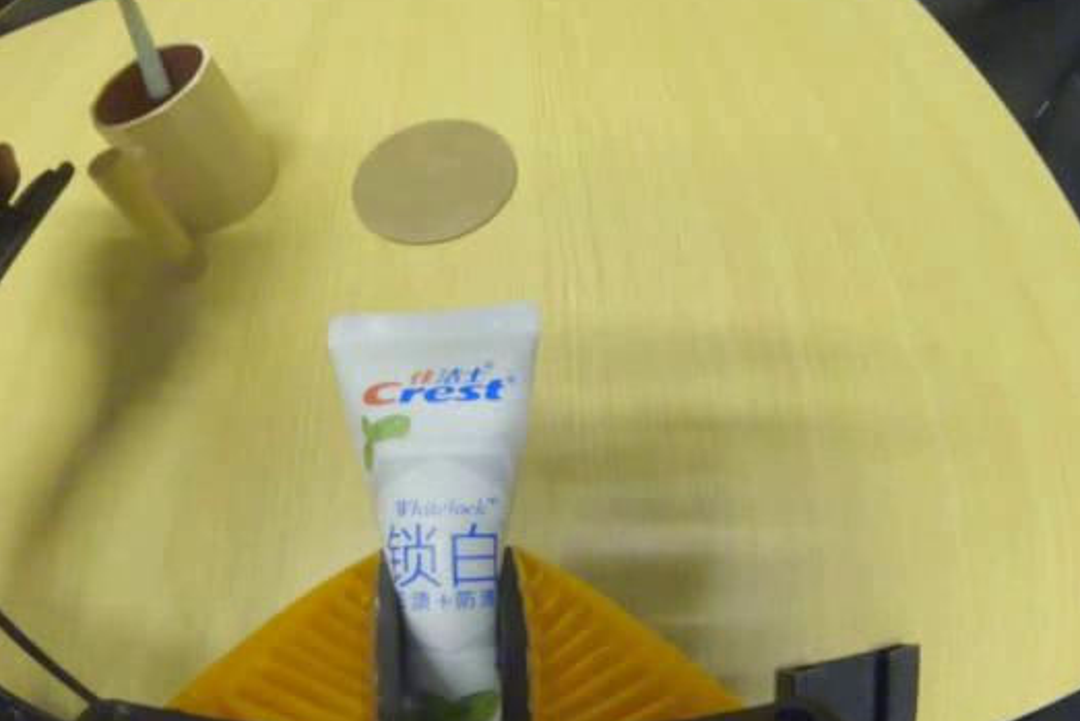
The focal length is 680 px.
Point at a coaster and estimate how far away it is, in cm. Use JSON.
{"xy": [436, 174], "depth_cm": 37.3}
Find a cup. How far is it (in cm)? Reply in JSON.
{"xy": [199, 164], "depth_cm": 34.8}
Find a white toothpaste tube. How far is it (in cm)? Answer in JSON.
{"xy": [436, 366], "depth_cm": 14.1}
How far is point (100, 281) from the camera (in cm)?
39.0
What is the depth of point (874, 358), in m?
0.25
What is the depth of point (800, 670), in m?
0.19
